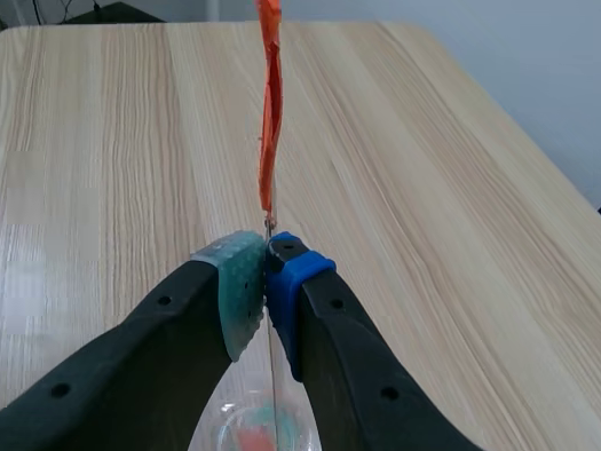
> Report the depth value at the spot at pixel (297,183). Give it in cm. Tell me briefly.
43.7 centimetres or so.
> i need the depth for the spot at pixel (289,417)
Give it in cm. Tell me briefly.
The spot at pixel (289,417) sits about 28.5 centimetres away.
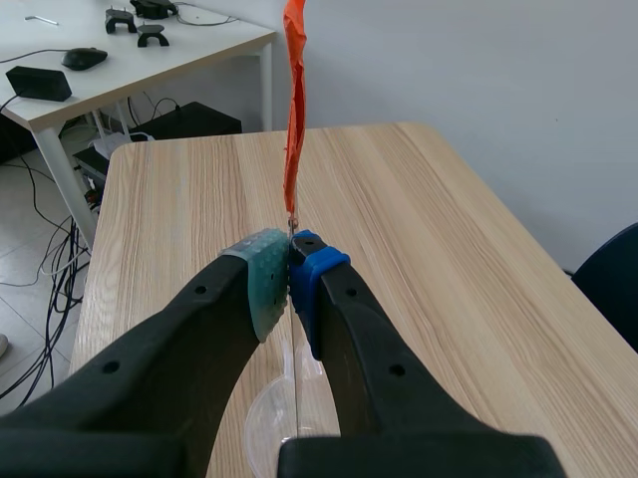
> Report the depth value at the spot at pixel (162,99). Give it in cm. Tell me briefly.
157.1 centimetres or so.
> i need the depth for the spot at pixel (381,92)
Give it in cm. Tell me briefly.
The spot at pixel (381,92) sits about 106.5 centimetres away.
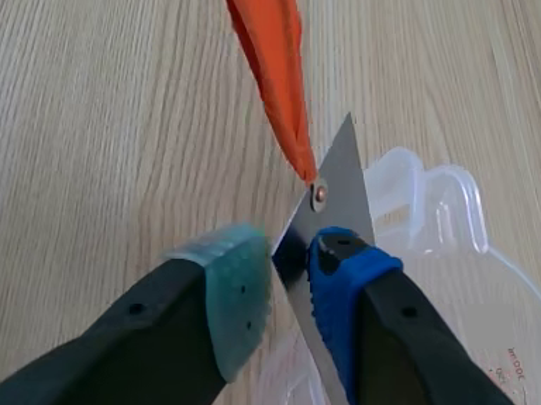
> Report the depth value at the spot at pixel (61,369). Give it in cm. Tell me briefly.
7.1 centimetres or so.
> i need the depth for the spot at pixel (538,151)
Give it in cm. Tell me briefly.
The spot at pixel (538,151) sits about 34.2 centimetres away.
